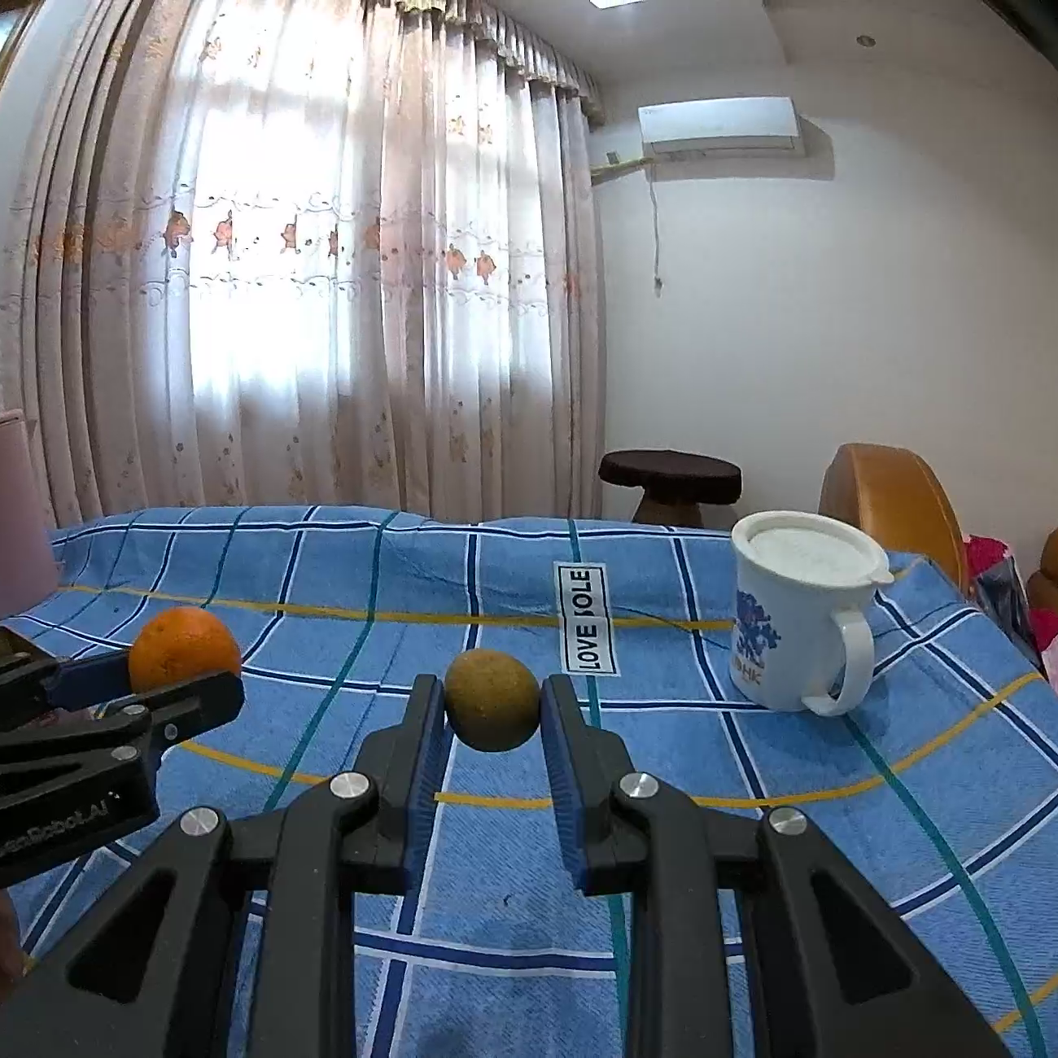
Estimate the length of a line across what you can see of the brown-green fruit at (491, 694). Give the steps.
True size ≈ 2.7 cm
Opposite edges: (491, 649), (491, 751)
Apparent size = 751 - 649 = 102 px
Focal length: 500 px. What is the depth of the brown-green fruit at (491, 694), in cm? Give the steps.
Depth = focal length * true size / apparent size = 500 * 2.7 / 102 = 13.2 cm
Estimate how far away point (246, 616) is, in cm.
36.5
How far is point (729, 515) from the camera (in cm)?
214.3
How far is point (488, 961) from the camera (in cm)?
13.0
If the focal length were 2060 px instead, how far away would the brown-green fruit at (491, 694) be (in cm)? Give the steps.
Depth = focal length * true size / apparent size = 2060 * 2.7 / 102 = 54.5 cm
